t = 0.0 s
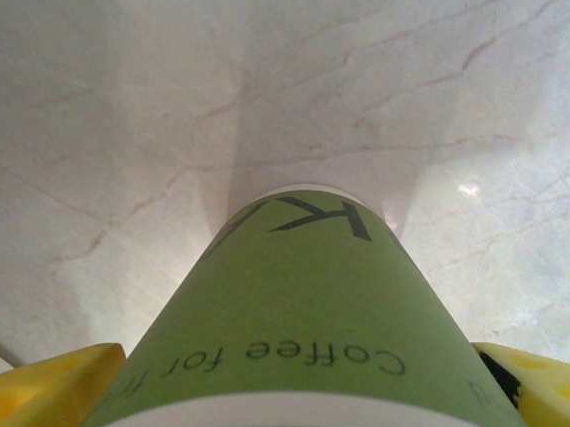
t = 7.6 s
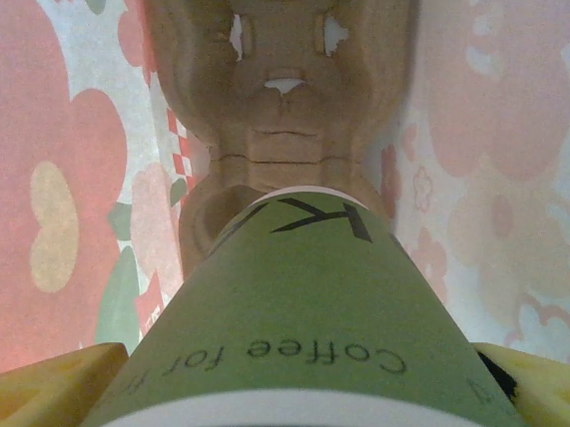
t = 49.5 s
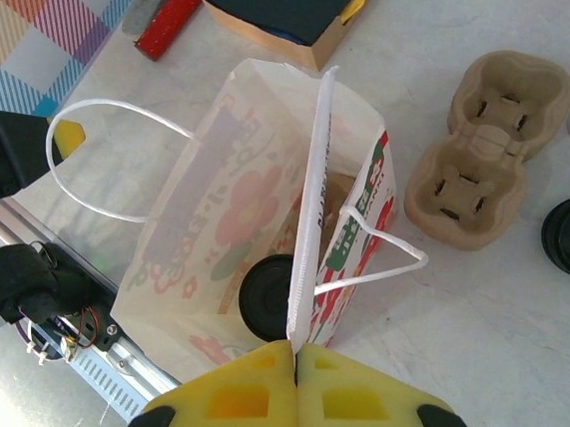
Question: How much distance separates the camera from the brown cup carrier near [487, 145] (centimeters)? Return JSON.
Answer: {"result_cm": 40.0}

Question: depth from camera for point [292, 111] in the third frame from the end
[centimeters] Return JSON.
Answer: {"result_cm": 12.1}

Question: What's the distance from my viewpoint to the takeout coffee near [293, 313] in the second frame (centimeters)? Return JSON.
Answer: {"result_cm": 5.9}

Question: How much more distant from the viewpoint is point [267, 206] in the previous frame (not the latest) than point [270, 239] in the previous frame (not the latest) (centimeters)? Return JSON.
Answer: {"result_cm": 2.0}

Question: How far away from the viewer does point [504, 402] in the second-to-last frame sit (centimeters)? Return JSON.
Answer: {"result_cm": 5.6}

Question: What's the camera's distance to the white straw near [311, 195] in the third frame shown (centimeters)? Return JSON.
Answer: {"result_cm": 11.2}

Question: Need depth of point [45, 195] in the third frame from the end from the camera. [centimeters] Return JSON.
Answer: {"result_cm": 13.4}

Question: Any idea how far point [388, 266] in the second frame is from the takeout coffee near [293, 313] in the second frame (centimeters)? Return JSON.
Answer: {"result_cm": 2.6}

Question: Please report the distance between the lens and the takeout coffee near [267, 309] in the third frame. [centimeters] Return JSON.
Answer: {"result_cm": 38.8}

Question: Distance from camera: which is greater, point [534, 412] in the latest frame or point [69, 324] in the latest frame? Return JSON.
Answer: {"result": "point [69, 324] in the latest frame"}

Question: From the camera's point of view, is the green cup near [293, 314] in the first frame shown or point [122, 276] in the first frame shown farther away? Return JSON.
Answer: {"result": "point [122, 276] in the first frame shown"}

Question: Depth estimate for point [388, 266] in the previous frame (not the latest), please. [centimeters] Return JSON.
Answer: {"result_cm": 7.7}

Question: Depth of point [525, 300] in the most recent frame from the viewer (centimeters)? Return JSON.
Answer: {"result_cm": 43.7}

